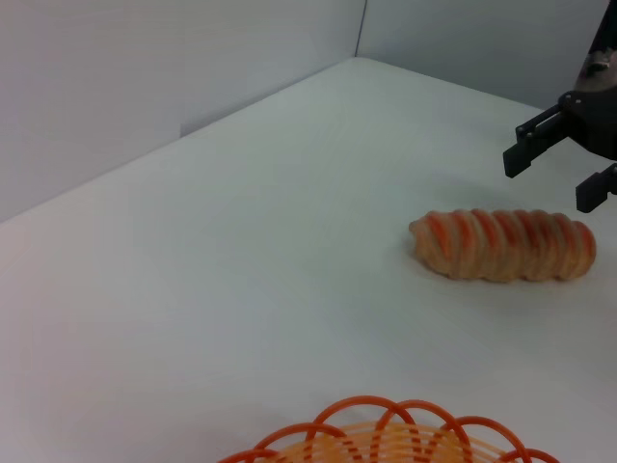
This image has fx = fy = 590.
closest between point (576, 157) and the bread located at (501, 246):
the bread located at (501, 246)
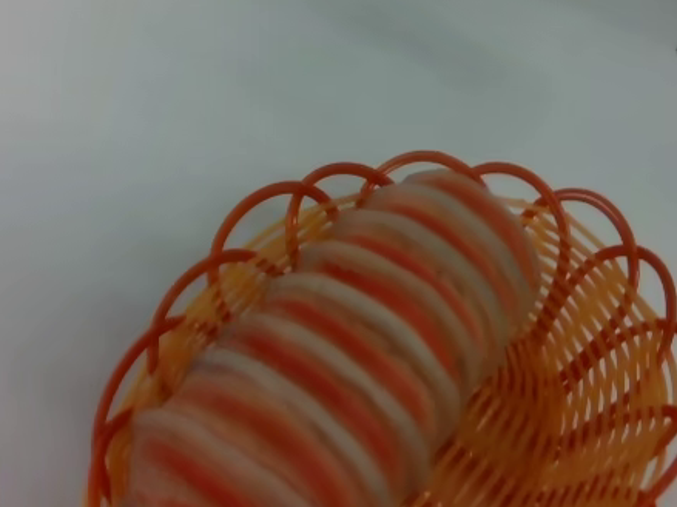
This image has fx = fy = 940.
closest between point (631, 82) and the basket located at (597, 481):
the basket located at (597, 481)
